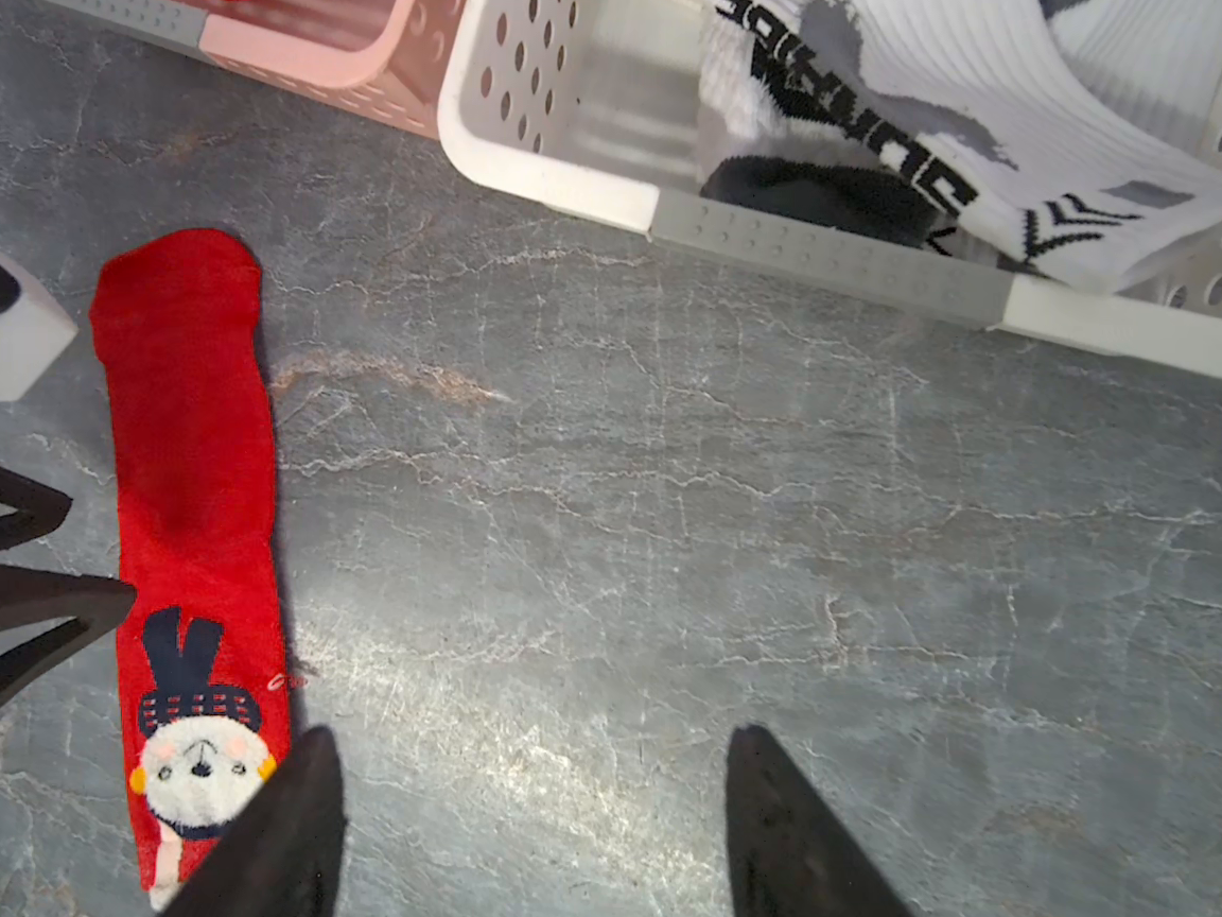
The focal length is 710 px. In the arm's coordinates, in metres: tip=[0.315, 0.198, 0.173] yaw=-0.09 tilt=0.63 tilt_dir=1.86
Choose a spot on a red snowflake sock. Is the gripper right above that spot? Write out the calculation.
Red snowflake sock: at (179, 294)
Spot straight below the gripper: (649, 578)
Gap right in the image ≈ -0.200 m
Gap up in the image ≈ 0.103 m
Image right, in the arm's axes = (cos(yaw), sin(yaw)) = (cos(-0.09), sin(-0.09)) = (0.996, -0.090)
Image up, in the arm's axes = (-sin(yaw), cos(yaw)) = (0.090, 0.996)
Move = gap right × image right + gap up × image up = -0.200 × (0.996, -0.090) + 0.103 × (0.090, 0.996) = (-0.190, 0.121) m
New position = tip + move = (0.315, 0.198) + (-0.190, 0.121) = (0.125, 0.319) m
Length of the move = √((-0.190)² + 0.121²) = 0.225 m
Lined up (within 0.02 m)? 0.225 ≥ 0.02, so no
